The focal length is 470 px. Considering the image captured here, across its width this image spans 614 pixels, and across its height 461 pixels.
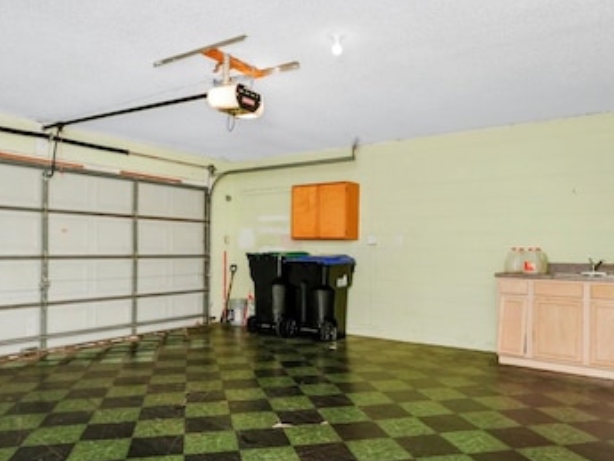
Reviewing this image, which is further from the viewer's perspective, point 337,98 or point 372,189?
point 372,189

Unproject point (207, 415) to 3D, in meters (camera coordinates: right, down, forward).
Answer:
(-0.82, 1.52, 3.85)

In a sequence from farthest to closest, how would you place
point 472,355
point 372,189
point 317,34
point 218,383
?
point 372,189, point 472,355, point 218,383, point 317,34

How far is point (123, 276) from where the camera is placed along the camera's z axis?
725 cm

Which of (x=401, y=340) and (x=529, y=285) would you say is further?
(x=401, y=340)

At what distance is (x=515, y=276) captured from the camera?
5691 mm

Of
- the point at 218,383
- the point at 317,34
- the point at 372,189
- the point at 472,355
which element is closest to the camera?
the point at 317,34

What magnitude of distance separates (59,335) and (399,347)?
4685 millimetres

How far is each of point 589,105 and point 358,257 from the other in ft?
12.2

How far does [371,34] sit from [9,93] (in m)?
4.02

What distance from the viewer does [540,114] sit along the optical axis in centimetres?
587

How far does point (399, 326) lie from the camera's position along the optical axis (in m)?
7.16

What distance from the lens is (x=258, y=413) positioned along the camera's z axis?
3.92 meters

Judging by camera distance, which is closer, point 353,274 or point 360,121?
point 360,121

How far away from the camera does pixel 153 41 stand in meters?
3.79

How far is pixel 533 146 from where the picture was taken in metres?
6.18

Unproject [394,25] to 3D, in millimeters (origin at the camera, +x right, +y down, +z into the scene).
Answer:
(643, -1516, 3523)

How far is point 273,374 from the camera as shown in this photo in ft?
16.9

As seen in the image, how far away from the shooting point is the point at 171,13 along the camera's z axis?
3325 millimetres

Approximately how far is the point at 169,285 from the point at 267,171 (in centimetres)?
264

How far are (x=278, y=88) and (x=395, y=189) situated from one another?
9.91 ft

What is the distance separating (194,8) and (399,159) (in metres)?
4.57

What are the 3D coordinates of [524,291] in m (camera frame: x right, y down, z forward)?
(2.56, 0.72, 5.62)
